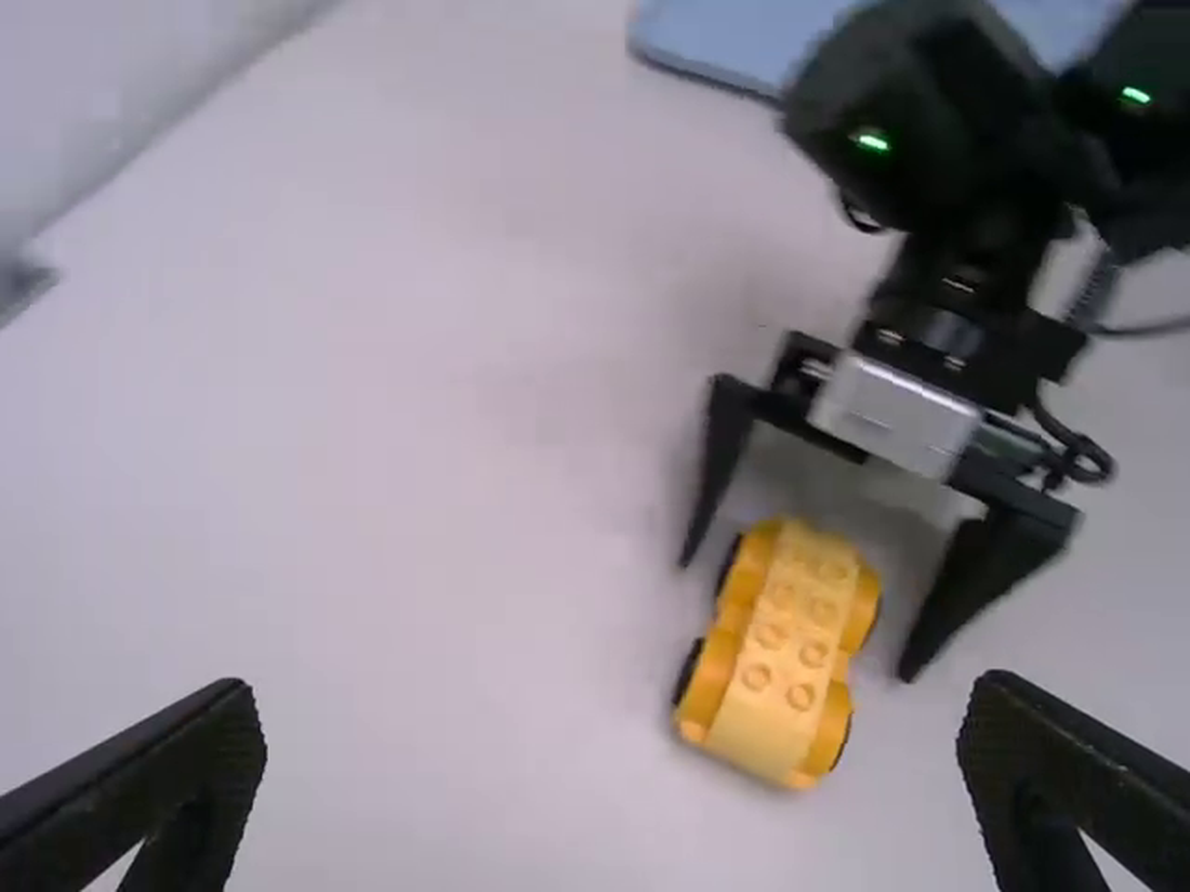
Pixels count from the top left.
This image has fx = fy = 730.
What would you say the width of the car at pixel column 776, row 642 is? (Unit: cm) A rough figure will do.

I'd put it at 5 centimeters.

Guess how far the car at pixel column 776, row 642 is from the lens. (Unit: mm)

Roughly 254 millimeters from the viewpoint.

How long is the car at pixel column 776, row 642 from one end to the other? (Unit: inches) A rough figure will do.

4 inches end to end.

